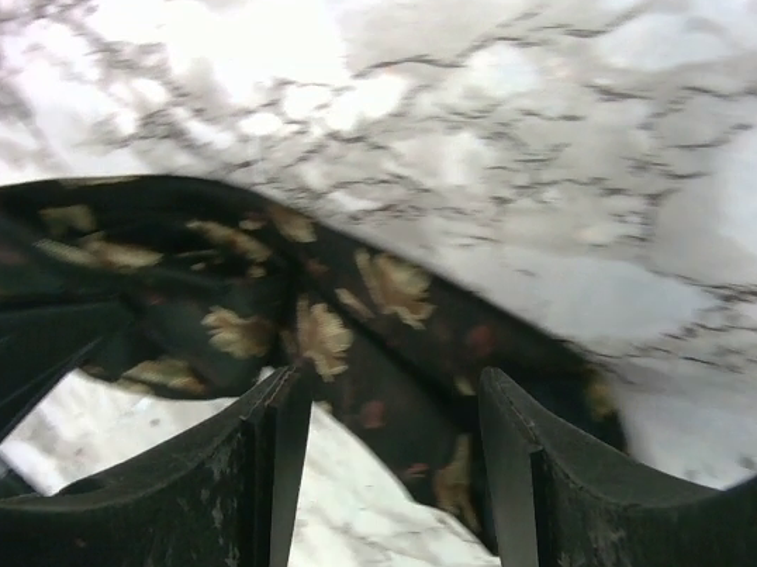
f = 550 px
> What is the remaining forward travel for the fingers to reach the fabric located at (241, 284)? (Unit: meters) Just the number.
0.047
> What is the lateral distance, with direction, from the gripper tips to the fabric? (Unit: meters) Just the number. Use signs: + is right.
-0.052
